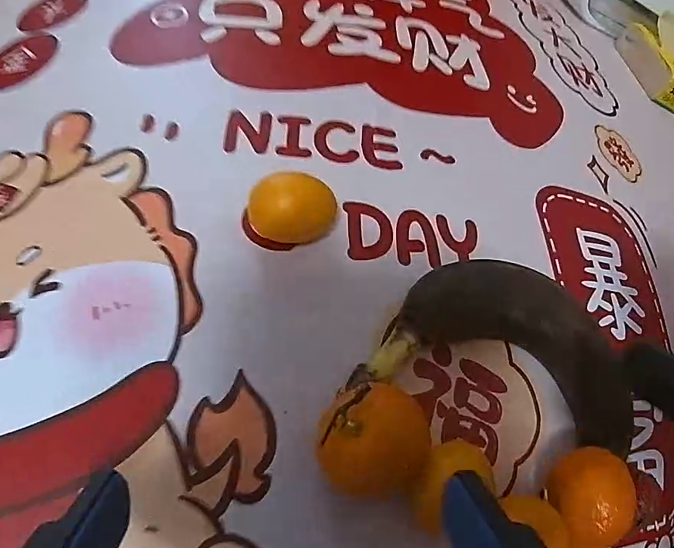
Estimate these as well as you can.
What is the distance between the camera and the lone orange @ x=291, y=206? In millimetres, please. Around 185 millimetres.
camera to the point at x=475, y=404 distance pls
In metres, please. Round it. Around 0.19 metres.
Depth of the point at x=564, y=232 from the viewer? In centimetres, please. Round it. Around 25 centimetres.
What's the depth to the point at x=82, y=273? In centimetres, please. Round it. Around 18 centimetres.
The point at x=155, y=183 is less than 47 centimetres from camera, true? Yes.
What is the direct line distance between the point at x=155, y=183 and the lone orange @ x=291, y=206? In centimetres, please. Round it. Around 7 centimetres.
